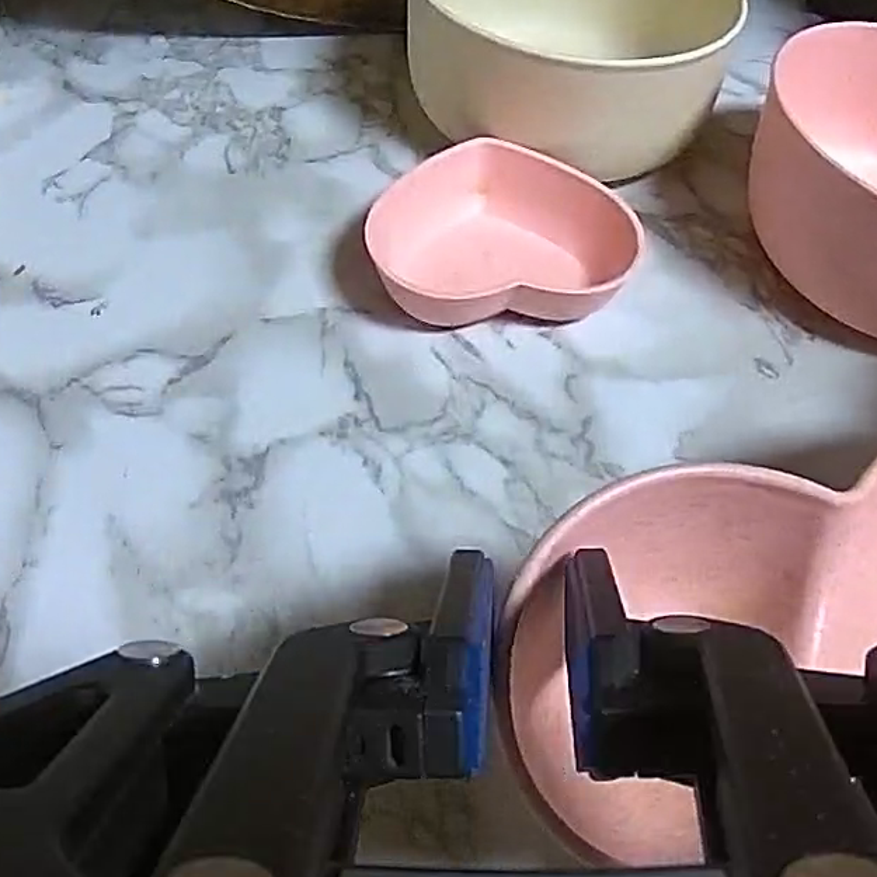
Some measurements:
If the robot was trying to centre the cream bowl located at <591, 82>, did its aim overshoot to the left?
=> yes
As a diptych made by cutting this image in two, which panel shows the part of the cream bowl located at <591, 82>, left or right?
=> right
